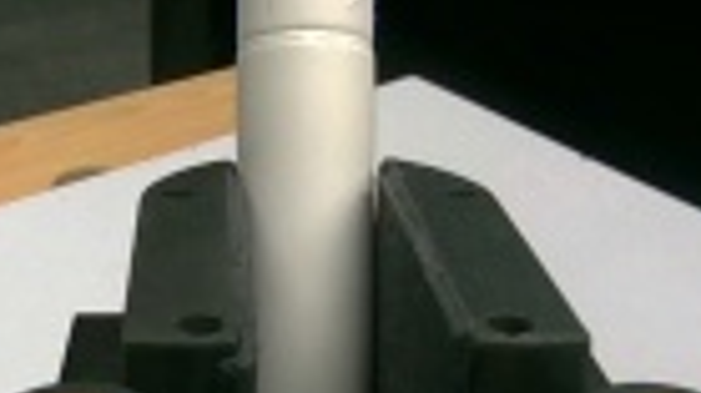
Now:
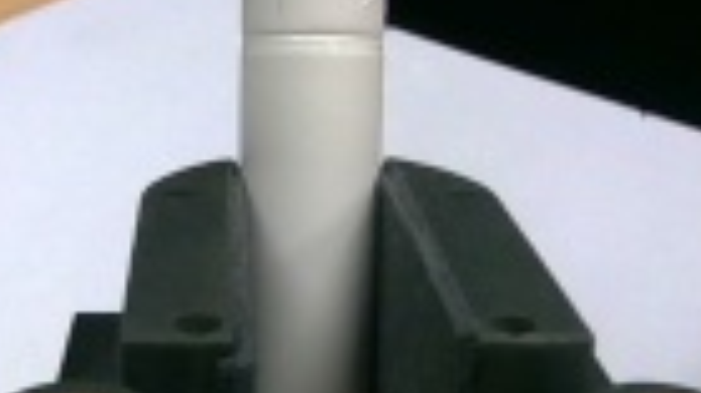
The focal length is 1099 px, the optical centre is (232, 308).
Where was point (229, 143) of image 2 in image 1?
hidden
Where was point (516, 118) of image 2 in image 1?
[679, 244]
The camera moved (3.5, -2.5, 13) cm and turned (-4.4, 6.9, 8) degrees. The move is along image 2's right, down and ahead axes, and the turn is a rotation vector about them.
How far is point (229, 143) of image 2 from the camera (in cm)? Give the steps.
Same point in image 1: hidden, so can't triangulate
Depth by eye ≈ 42.4 cm
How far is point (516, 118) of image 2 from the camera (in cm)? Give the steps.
Same point in image 1: (679, 244)
Lens distortion: small
Corrected for the turn = (679, 244) rotated by (4.4, -6.9, -8) degrees = (517, 112)
Disparity in y = 112 − 118 = -6 px, too small to triangulate
Depth by eye ≈ 45.9 cm
